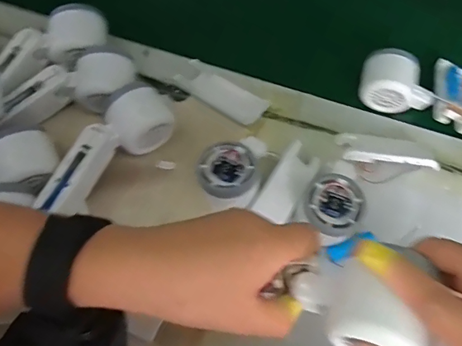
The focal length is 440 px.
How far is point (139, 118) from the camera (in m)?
0.425
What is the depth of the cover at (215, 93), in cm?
50.2
